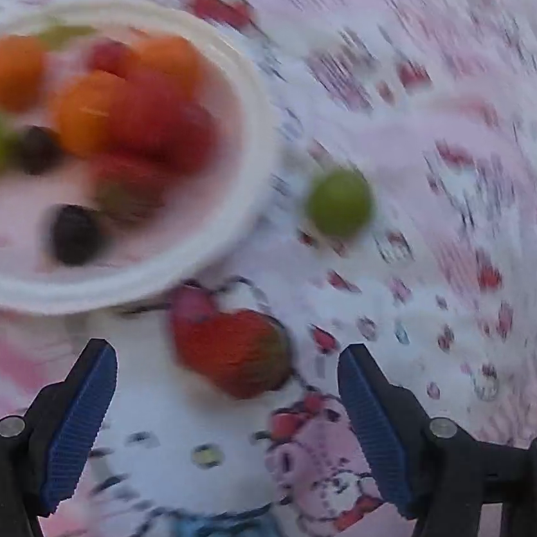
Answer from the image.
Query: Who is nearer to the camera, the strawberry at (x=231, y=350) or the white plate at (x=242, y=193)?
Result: strawberry
